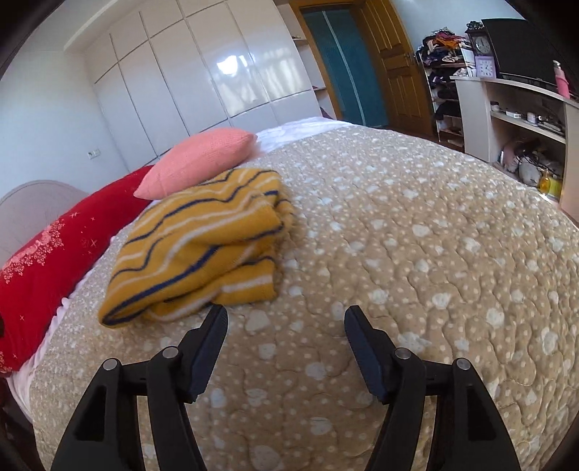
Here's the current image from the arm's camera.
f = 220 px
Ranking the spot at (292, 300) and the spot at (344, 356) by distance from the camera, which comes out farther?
spot at (292, 300)

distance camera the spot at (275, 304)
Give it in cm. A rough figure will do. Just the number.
16

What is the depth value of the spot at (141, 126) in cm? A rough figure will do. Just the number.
150

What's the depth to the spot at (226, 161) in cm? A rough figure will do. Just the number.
58

